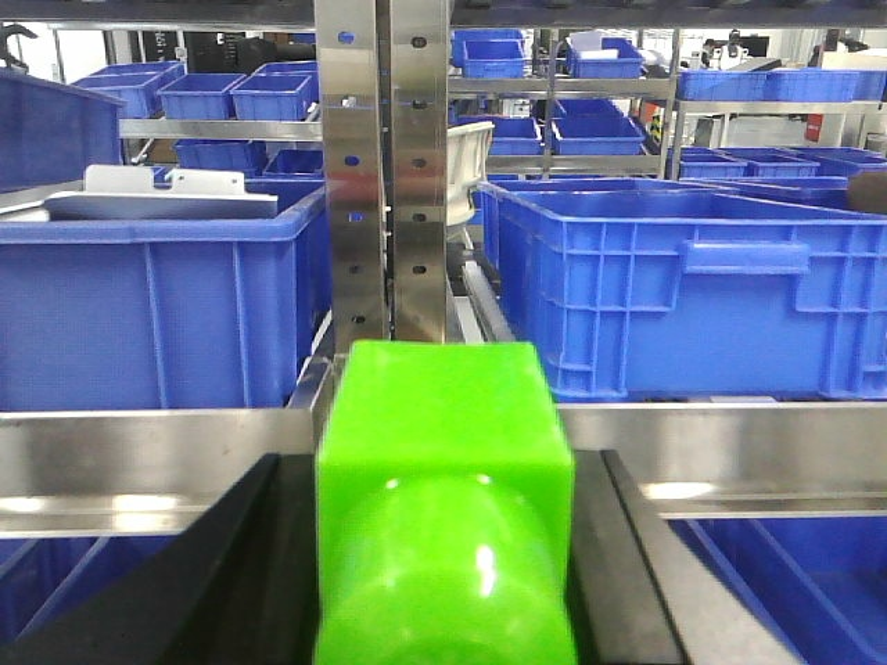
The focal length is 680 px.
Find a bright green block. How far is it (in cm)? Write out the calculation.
Position in the image: (441, 456)
Opposite edges: (318, 503), (571, 503)
Span in the image = 571 - 318 = 253 px
True span ≈ 3.0 cm
Distance from the camera = focal length × true span / span in the image = 680 × 3.0 / 253 = 8.1 cm
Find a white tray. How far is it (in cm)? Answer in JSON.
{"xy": [167, 193], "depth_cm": 63.1}
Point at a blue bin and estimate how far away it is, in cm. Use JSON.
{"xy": [692, 284], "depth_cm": 56.5}
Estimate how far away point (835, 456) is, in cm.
52.0
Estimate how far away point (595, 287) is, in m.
0.56
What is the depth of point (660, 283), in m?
0.56
